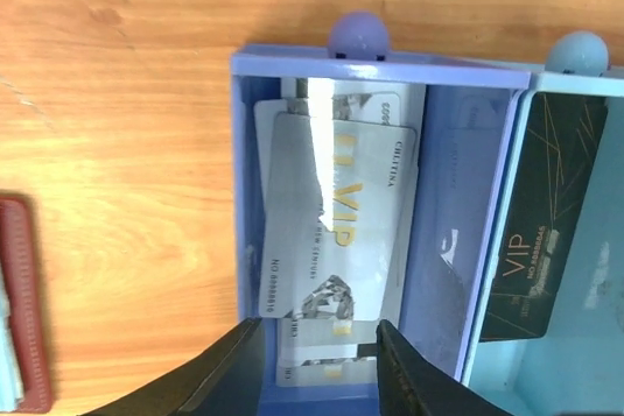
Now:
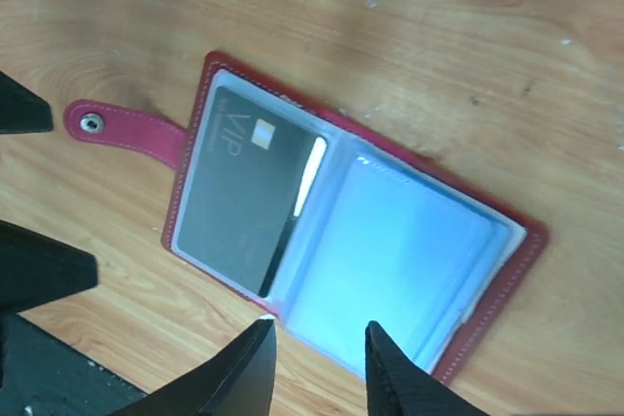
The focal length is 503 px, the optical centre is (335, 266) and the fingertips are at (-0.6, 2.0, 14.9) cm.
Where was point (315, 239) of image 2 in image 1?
out of view
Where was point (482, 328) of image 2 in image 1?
[32, 310]
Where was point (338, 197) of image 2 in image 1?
out of view
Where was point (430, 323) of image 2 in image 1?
out of view
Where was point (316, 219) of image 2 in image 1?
out of view
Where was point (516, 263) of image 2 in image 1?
[11, 241]
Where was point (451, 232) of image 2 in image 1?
out of view
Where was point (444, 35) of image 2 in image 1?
out of view
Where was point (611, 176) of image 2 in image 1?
[36, 130]
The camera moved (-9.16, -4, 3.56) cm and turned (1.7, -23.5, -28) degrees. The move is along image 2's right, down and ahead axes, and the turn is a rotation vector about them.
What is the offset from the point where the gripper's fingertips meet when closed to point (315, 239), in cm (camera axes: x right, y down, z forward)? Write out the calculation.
In image 1: out of view, so can't triangulate
Depth by eye ≈ 21.6 cm
Right of the camera = (x - centre x) × depth / focal length = (315 - 335) × 21.6 / 503 = -0.9 cm
Down from the camera = (y - centre y) × depth / focal length = (239 - 266) × 21.6 / 503 = -1.2 cm
Offset = (right, down, depth) - fingertips = (-0.9, -1.2, 21.6) - (-0.6, 2.0, 14.9) = (-0.3, -3.2, 6.7) cm
Between the fingers? no
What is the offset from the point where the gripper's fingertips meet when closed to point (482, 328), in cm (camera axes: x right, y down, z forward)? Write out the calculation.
In image 1: (32, 310)
Lens distortion: small
Without the rotation = (32, 310) rotated by (-1.7, 23.5, 28) degrees = (271, 236)
Shift in x = 271 - 482 = -211 px
Pixels from centre = 271 - 335 = -64 px
Depth = (focal length × move right - pixels from centre × move ahead) / shift = (503 × (-9.16) - (-64) × 3.56) / (-211) = (-4607.48 - (-227.84)) / (-211) = -4379.64 / (-211) = 20.8 cm
Right of the camera = (x - centre x) × depth / focal length = (482 - 335) × 20.8 / 503 = 6.1 cm
Down from the camera = (y - centre y) × depth / focal length = (328 - 266) × 20.8 / 503 = 2.6 cm
Offset = (right, down, depth) - fingertips = (6.1, 2.6, 20.8) - (-0.6, 2.0, 14.9) = (6.7, 0.6, 5.9) cm
Between the fingers? no
